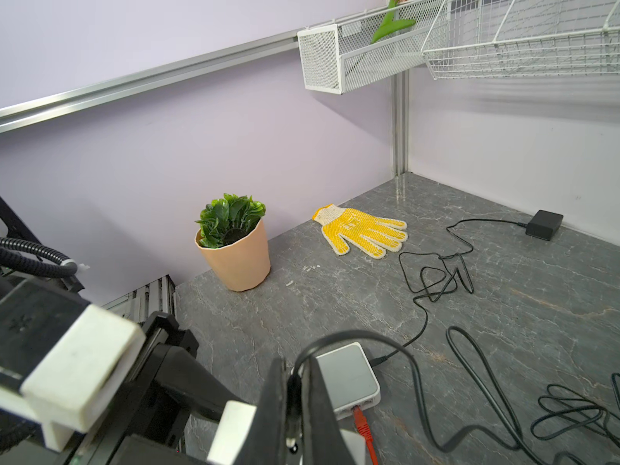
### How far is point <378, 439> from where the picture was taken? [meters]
Estimated at 0.313 m.

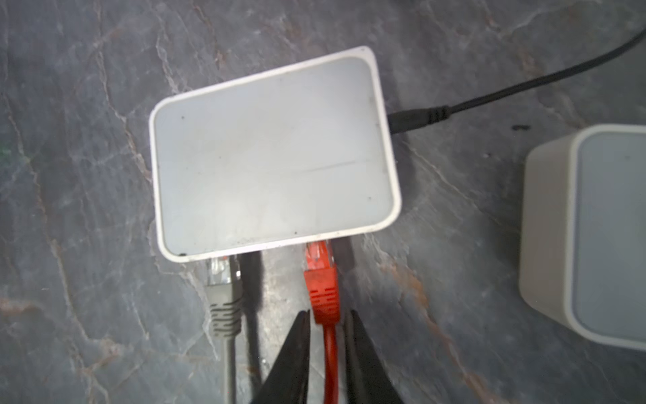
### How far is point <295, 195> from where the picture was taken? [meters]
Estimated at 0.095 m.

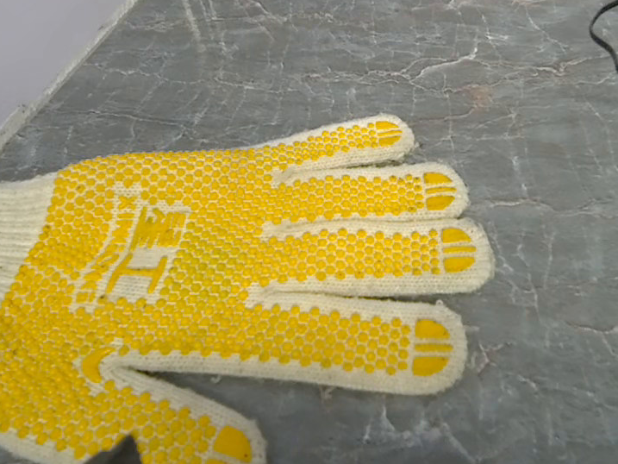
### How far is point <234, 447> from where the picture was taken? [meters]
Estimated at 0.195 m.

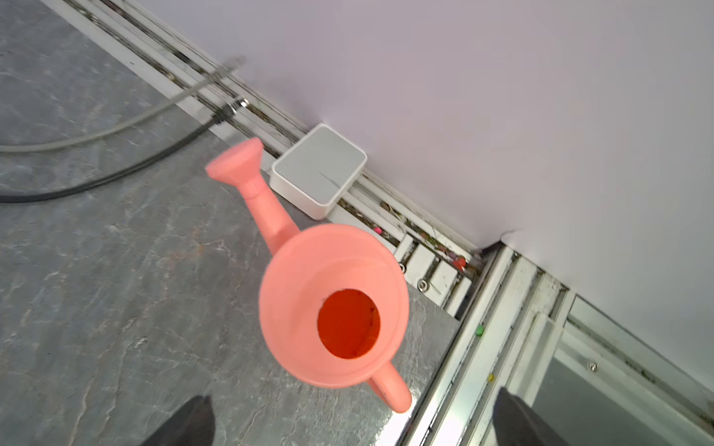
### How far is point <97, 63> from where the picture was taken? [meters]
Estimated at 0.360 m.

